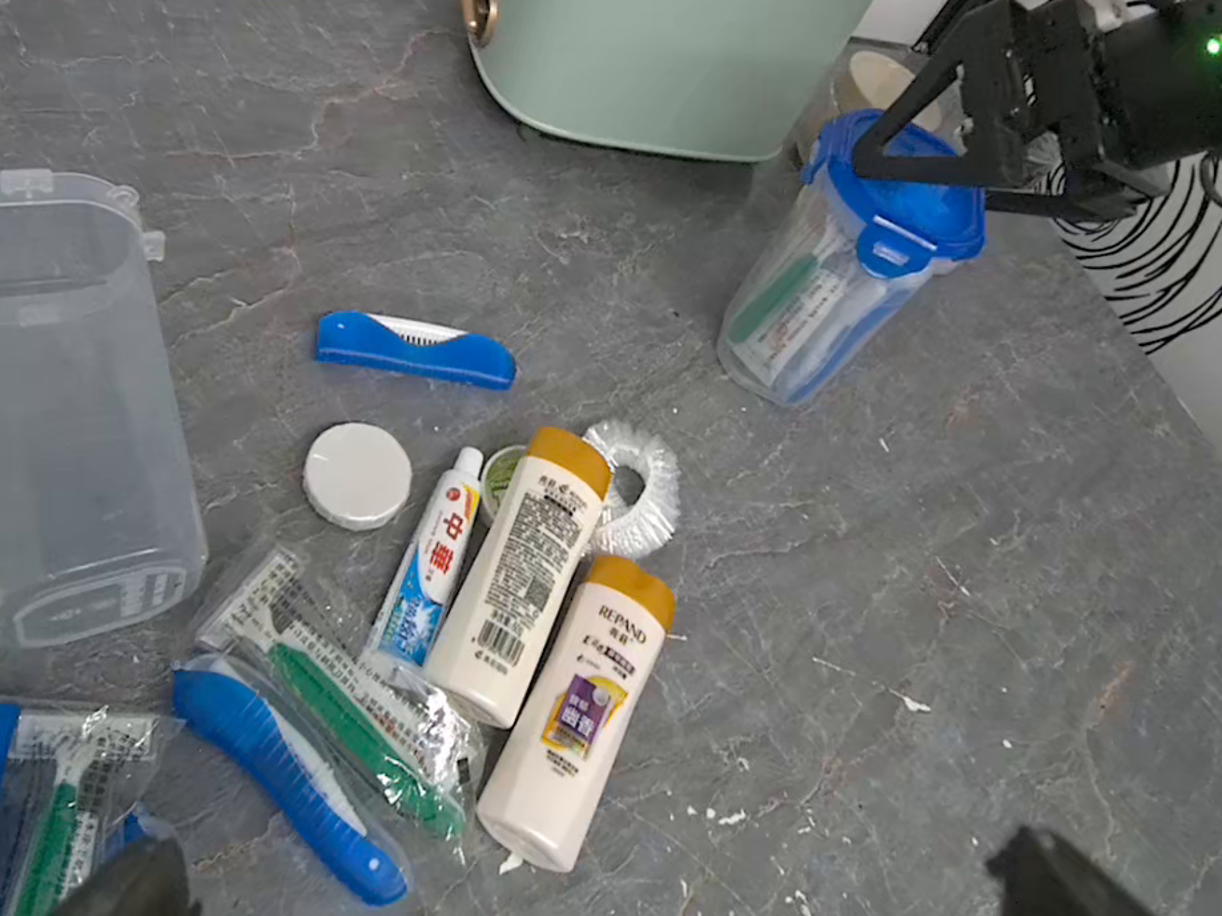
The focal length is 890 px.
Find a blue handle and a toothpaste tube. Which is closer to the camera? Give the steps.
Blue handle: pixel (218, 704), depth: about 30.7 cm
Toothpaste tube: pixel (423, 589), depth: about 36.6 cm
Depths: 30.7 < 36.6
Answer: blue handle
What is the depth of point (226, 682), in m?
0.31
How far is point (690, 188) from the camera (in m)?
0.61
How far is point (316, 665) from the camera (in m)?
0.32
